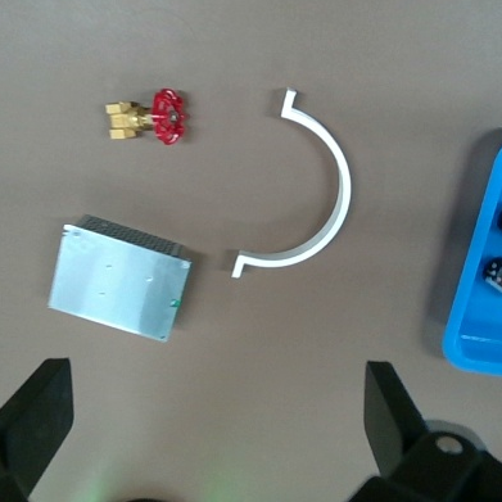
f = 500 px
Report fingertip-to-white curved bracket at (284, 258) range.
[A] 739 millimeters
[B] 509 millimeters
[C] 1072 millimeters
[D] 351 millimeters
D
vertical offset of the red-handled brass valve at (130, 117) from the tool axis in the tool frame?
[A] down 112 millimeters
[B] up 112 millimeters
B
How far ahead of the fingertips is the perforated metal box at (121, 276), measured along the gripper's pointing direction?
[A] 173 millimeters
[B] 338 millimeters
B
Quick check: fingertips to the red-handled brass valve at (130, 117), along the approach axis, how far?
[A] 695 millimeters
[B] 1513 millimeters
[C] 319 millimeters
C
